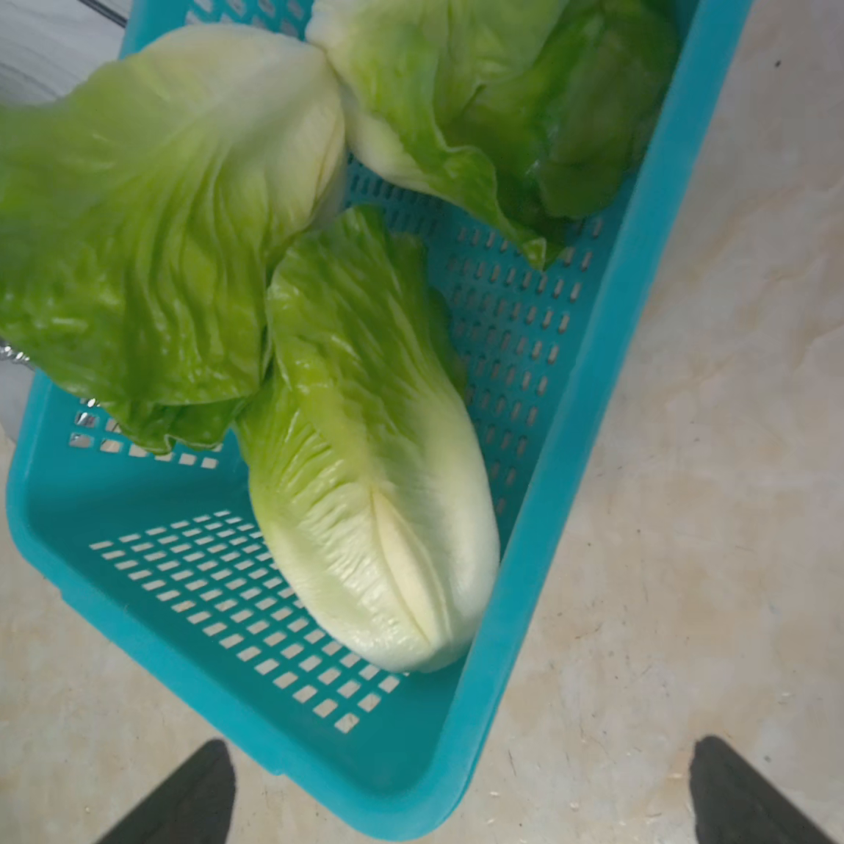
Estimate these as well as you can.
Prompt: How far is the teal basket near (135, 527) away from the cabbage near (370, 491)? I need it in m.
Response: 0.147 meters

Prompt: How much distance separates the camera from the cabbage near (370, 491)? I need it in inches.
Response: 7.2 inches

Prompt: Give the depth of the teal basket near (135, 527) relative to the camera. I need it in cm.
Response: 24.6 centimeters

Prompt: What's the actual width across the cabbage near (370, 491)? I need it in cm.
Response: 9.1 centimeters

